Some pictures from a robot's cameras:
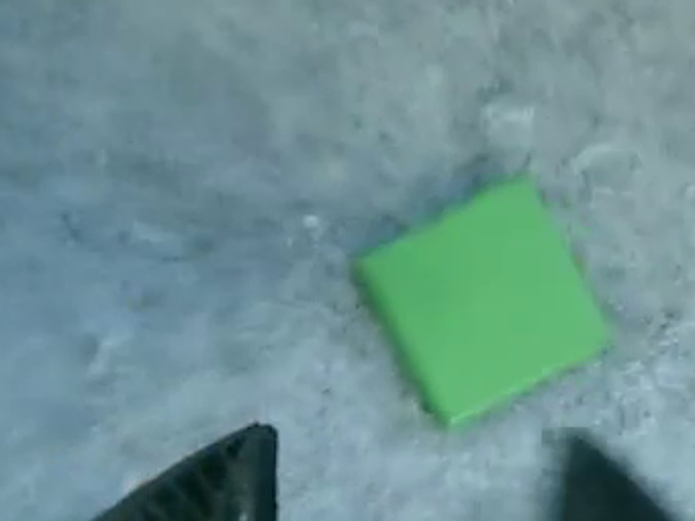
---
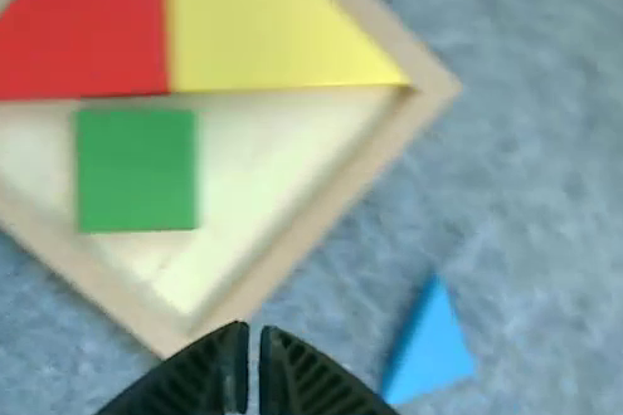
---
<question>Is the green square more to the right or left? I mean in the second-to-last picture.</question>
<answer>right</answer>
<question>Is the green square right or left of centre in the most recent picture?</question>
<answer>left</answer>
